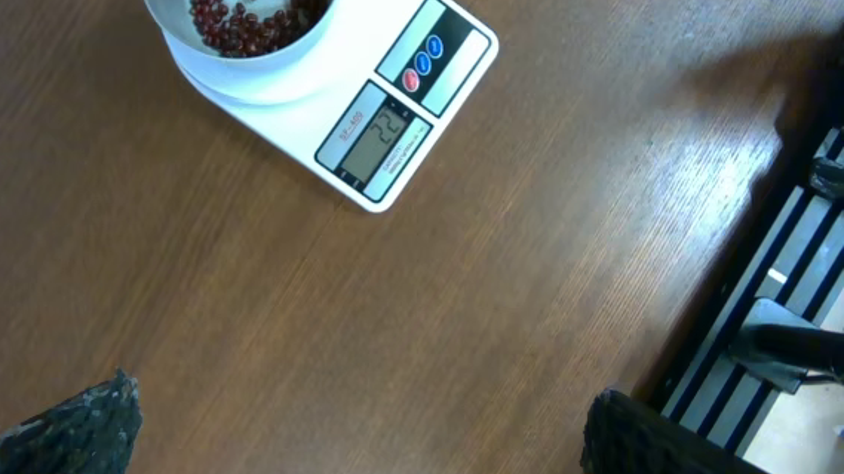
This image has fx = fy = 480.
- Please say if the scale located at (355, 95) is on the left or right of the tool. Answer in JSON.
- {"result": "left"}
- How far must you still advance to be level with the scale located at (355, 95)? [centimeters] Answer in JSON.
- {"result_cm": 27.1}
